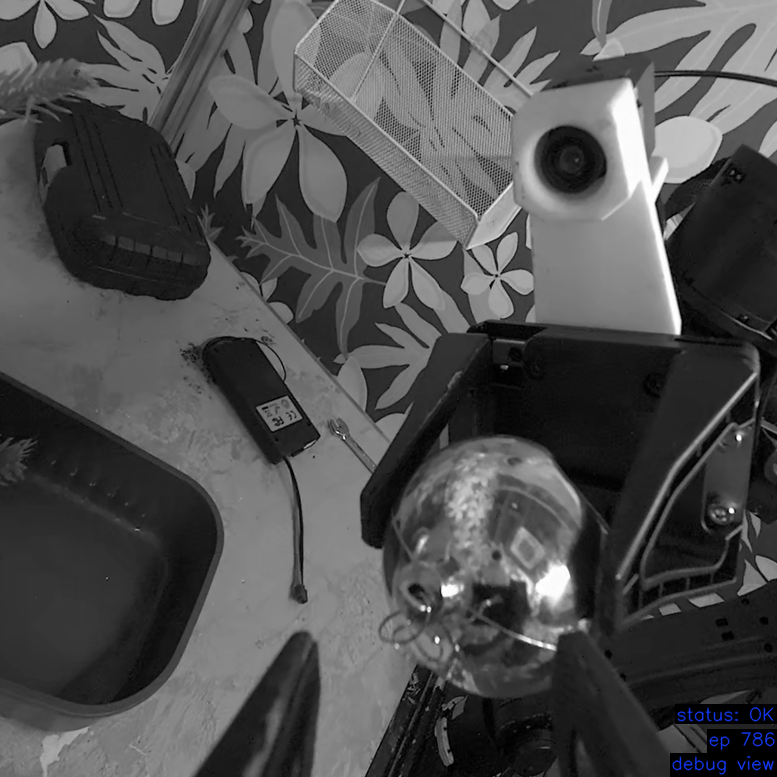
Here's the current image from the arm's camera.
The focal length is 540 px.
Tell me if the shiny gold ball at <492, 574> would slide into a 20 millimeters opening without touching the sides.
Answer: no
